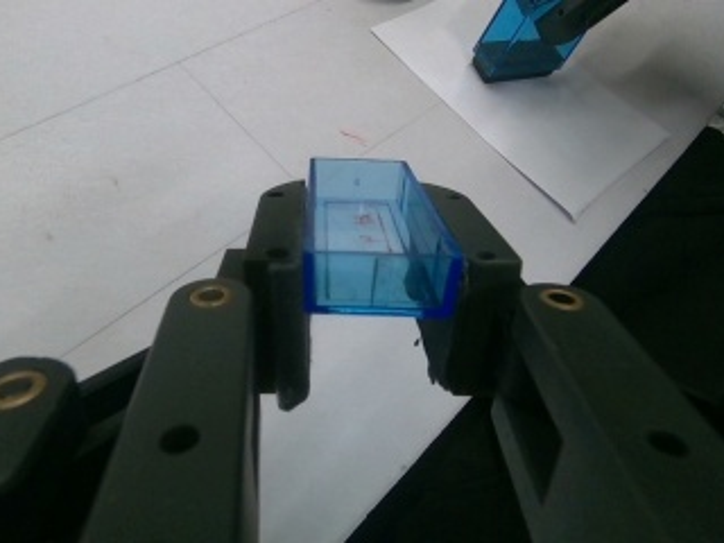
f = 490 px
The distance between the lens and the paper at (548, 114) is 28 cm.
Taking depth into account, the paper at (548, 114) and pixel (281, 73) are 15 cm apart.
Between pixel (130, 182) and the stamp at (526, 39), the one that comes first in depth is pixel (130, 182).
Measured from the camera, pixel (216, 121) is 22 cm away.
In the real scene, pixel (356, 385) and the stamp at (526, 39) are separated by 20 cm, point to point.
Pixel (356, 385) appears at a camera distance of 18 cm.
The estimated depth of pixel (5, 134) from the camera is 19 cm.
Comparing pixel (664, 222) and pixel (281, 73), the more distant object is pixel (664, 222).
